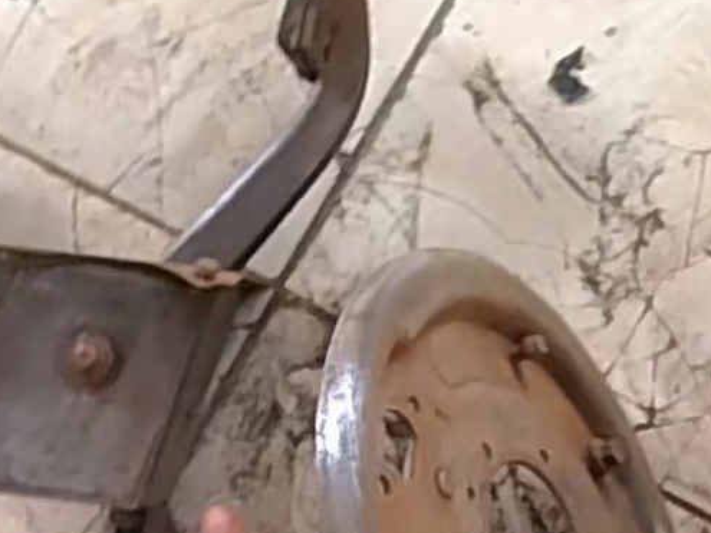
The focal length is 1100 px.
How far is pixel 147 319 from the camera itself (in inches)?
24.26

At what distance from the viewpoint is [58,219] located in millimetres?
707

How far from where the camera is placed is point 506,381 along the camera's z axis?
55.3 cm

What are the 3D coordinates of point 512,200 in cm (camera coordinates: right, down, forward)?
(10.0, -4.2, 68.3)

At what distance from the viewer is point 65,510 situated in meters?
0.67

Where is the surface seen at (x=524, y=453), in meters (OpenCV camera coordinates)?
(0.084, 0.092, 0.530)

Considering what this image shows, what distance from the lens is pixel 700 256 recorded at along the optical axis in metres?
0.66

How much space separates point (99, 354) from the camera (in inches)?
24.06

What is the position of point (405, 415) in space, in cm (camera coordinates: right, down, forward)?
(2.3, 6.3, 46.0)

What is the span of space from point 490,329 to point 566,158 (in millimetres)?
173

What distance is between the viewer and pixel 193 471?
2.201ft

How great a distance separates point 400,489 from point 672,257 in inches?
11.95

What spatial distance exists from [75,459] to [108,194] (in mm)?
174

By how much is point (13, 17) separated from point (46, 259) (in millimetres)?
202

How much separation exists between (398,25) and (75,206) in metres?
0.23

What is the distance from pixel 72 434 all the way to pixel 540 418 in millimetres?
255

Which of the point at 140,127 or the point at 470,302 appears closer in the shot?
the point at 470,302

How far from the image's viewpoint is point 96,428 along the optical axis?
61.8cm

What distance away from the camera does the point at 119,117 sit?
718 millimetres
